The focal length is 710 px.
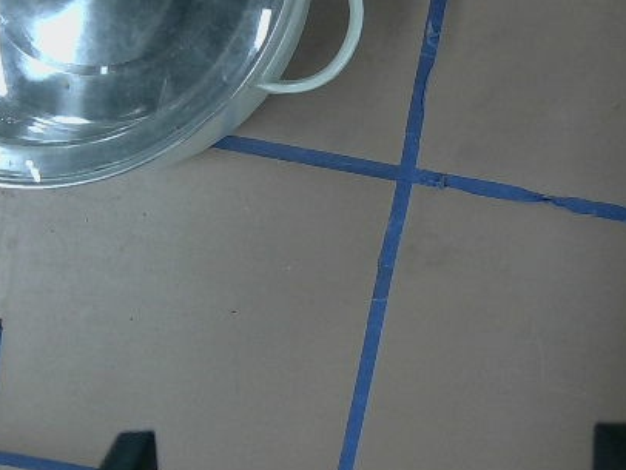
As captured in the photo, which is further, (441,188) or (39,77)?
(441,188)

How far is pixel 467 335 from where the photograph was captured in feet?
1.56

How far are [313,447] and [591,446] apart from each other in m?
0.19

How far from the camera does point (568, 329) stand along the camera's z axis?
0.47 meters

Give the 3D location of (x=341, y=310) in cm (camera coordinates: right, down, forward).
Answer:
(1.9, 5.0, 47.5)

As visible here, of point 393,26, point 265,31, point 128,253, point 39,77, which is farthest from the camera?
point 128,253

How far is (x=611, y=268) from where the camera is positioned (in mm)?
466

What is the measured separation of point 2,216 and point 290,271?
0.19 m

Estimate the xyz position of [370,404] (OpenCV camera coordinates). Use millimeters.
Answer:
(39, 113, 487)

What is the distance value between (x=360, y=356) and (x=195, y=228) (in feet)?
0.45

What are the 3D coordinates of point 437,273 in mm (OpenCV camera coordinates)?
(81, 25, 469)

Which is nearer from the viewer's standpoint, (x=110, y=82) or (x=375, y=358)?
(x=110, y=82)

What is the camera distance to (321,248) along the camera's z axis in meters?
0.47

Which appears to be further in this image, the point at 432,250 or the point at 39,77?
the point at 432,250

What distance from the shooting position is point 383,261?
46.9cm

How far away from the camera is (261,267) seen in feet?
1.55

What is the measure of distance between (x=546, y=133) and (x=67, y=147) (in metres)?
0.29

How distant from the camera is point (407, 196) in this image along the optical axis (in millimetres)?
460

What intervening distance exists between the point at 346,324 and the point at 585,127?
0.658 ft

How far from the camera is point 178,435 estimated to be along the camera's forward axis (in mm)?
494

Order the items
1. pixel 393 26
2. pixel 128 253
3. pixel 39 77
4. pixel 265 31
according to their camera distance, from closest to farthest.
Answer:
pixel 265 31
pixel 39 77
pixel 393 26
pixel 128 253

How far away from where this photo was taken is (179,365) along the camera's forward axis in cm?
48.5

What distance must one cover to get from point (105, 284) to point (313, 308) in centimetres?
13.8
